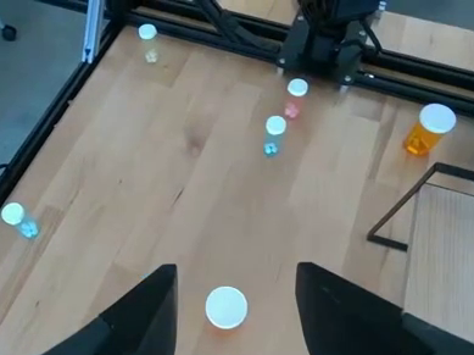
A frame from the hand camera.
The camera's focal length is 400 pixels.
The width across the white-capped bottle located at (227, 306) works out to 1.8 in.
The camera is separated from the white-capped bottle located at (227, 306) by 16.9 in.
